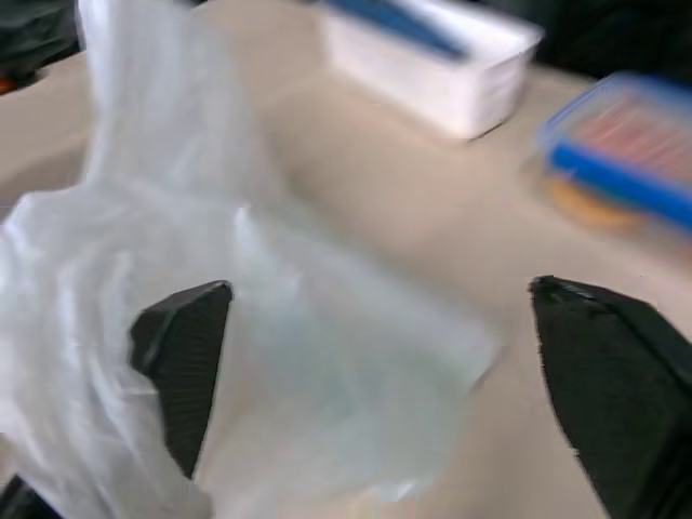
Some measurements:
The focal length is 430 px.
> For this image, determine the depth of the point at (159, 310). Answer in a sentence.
It's roughly 0.073 m from the lens.
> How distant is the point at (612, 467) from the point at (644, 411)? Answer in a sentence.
I'd say 0.013 m.
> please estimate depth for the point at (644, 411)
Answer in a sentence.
I'd say 0.063 m.
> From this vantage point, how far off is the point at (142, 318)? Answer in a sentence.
It's about 0.070 m away.
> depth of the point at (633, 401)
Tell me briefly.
Maybe 0.065 m.
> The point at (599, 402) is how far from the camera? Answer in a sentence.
Its depth is about 0.073 m.
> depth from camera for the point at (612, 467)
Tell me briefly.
0.069 m, roughly.
